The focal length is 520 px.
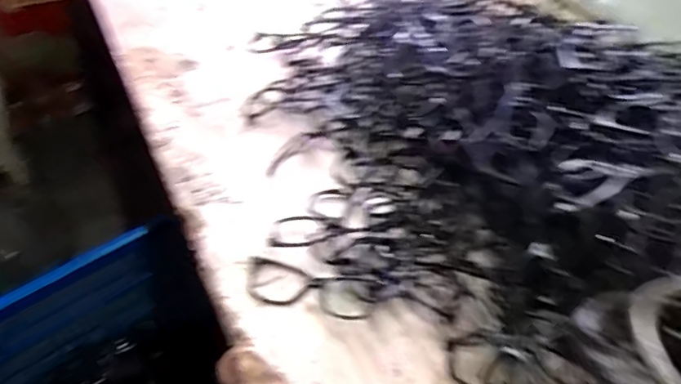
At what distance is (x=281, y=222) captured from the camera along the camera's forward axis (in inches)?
24.11

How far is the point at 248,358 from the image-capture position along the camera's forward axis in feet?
1.603

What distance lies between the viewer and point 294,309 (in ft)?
1.787

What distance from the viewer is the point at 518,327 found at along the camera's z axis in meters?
0.516

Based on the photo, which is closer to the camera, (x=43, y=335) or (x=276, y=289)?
(x=276, y=289)

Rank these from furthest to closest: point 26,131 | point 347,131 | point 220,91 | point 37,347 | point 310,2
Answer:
1. point 26,131
2. point 37,347
3. point 310,2
4. point 220,91
5. point 347,131

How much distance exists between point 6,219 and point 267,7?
3.457 feet

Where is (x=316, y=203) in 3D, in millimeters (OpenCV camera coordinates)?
(-30, 15, 639)

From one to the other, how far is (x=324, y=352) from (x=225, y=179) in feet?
0.890

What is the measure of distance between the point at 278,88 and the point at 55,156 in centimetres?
157.3

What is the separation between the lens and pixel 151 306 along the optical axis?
4.187 feet

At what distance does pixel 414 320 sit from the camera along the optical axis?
54.5cm

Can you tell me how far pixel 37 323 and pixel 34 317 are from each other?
0.019 m

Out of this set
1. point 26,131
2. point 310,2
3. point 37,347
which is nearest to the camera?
point 310,2

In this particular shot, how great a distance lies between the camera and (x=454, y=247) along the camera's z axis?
58.0 centimetres

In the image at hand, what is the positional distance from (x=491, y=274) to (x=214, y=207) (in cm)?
33.2

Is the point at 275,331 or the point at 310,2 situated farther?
the point at 310,2

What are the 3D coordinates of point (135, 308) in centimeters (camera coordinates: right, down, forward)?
(-49.0, 27.9, 124.8)

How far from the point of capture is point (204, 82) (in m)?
0.799

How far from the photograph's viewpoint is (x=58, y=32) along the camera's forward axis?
1626 mm

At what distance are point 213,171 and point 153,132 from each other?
0.109m

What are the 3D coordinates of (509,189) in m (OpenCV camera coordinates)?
(0.191, -0.002, 0.589)

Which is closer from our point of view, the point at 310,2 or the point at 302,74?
the point at 302,74
